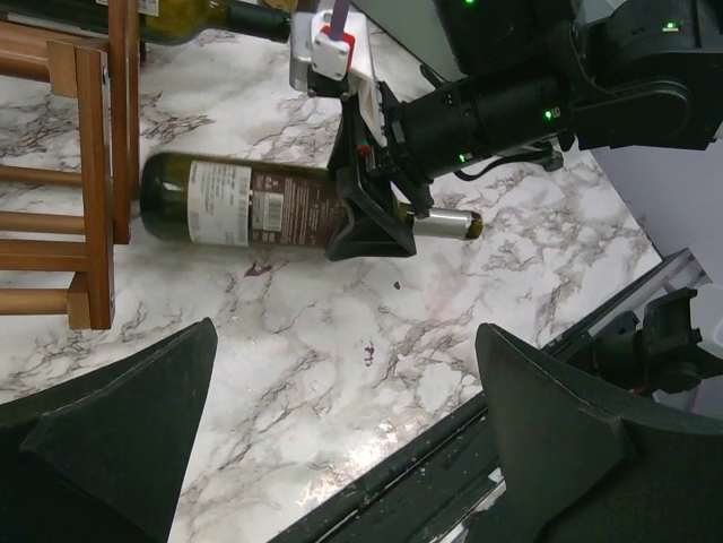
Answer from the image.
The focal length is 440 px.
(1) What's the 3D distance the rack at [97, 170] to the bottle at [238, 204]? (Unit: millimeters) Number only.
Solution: 149
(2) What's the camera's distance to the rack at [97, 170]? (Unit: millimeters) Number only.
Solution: 192
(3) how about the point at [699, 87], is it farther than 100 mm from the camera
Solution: Yes
